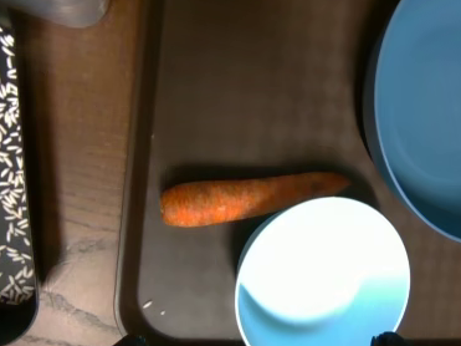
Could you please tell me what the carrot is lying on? The carrot is lying on a dark brown tray.
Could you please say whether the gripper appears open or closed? It appears open.
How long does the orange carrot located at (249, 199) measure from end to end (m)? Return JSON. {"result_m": 0.13}
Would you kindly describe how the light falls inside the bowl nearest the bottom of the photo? Most of its inside is so bright that it looks white, with a bluish shadow along the lower part.
